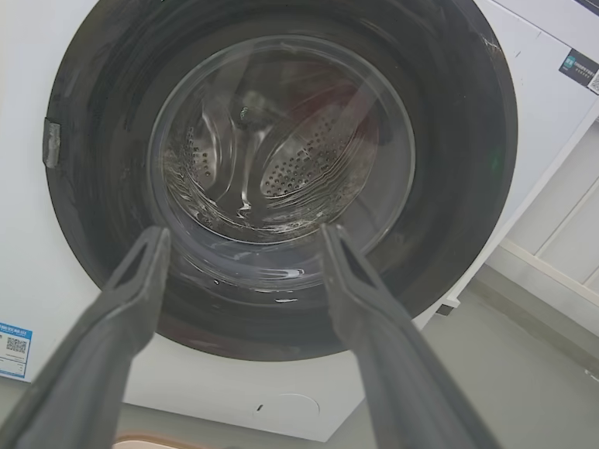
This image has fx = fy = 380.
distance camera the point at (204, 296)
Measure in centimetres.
~48.0 centimetres
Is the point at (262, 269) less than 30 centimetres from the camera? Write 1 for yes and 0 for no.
0
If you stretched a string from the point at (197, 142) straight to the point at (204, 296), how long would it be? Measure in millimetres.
~195 millimetres
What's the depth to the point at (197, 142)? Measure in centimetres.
~45.0 centimetres
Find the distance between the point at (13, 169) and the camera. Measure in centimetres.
~38.3 centimetres
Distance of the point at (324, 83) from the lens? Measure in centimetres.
~42.3 centimetres
